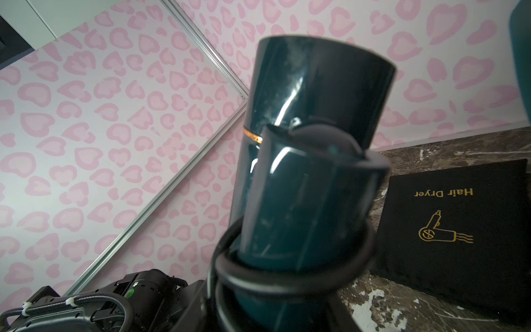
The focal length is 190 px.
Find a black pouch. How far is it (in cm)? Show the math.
Location: (452, 236)
Endpoints: (450, 168), (450, 300)
Size in the image = 300 - 168 = 132 px
Real size ≈ 24.1 cm
Distance from the camera = focal length * real size / size in the image = 190 * 24.1 / 132 = 34.7 cm
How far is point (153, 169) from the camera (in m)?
0.686
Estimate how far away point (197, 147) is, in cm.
76.0
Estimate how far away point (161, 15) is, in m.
0.728
